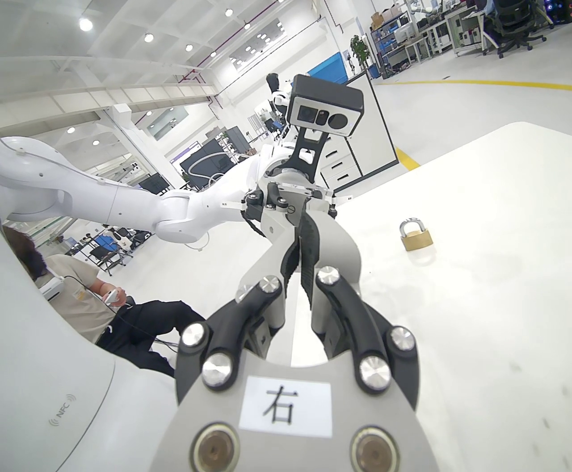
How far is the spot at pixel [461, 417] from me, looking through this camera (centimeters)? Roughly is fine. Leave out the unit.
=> 18
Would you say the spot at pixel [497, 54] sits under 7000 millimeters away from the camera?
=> Yes
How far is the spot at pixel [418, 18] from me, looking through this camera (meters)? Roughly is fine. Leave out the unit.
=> 4.65
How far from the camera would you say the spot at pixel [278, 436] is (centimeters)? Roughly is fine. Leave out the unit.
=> 5
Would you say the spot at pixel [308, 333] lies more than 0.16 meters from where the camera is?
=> Yes
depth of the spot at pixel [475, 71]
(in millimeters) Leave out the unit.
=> 2873
